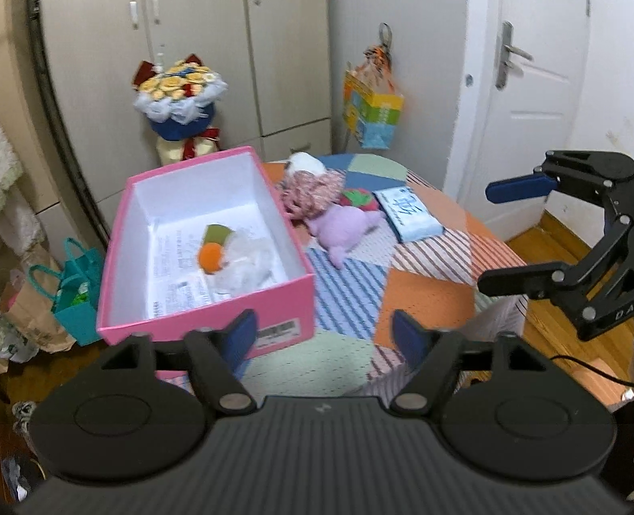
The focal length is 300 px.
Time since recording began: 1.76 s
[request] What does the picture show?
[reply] A robot's view of a patchwork-covered table with an open pink and white box, soft toys and a packet on it, in a room with cabinets and a door.
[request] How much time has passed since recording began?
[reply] 1.76 s
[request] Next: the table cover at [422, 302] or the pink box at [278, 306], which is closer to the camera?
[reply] The pink box
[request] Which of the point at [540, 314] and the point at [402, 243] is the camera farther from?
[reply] The point at [540, 314]
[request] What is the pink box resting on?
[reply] The patchwork-covered table.
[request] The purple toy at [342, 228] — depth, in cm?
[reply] Roughly 40.7 centimeters
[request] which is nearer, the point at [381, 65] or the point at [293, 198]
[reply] The point at [293, 198]
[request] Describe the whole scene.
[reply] A table with a colourful patchwork cover holds an open box with a few items inside, and some soft toys and a blue and white packet beside it. Black robot gripper parts show at the bottom and right of the view. Behind the table are pale cabinets, a bouquet, a hanging colourful bag and a white door.
